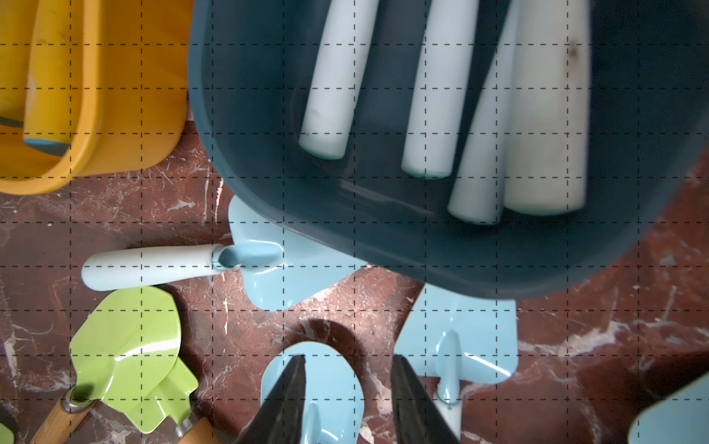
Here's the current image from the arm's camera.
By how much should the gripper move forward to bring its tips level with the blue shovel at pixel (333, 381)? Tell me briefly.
That'd be 1.7 inches.
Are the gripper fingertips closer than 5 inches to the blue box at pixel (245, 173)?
yes
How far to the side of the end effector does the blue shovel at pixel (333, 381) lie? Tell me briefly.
Around 0.4 inches left.
